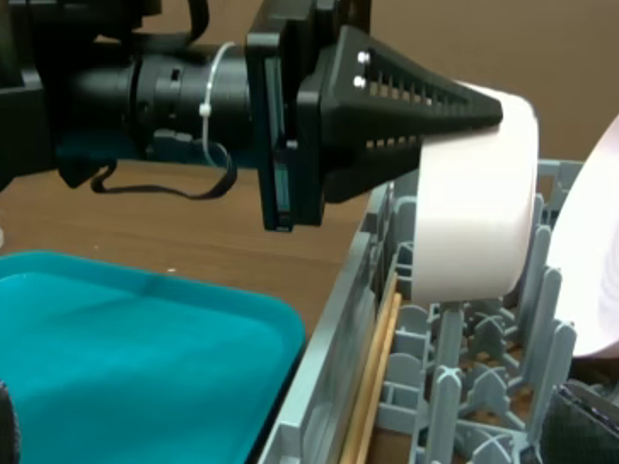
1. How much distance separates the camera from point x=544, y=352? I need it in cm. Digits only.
33.5
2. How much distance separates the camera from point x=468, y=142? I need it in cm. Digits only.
22.8
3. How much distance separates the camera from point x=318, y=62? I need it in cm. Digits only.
22.2
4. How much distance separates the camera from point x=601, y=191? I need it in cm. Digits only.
38.5
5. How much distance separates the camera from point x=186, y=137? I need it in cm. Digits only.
23.1
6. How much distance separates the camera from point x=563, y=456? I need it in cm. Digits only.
9.3
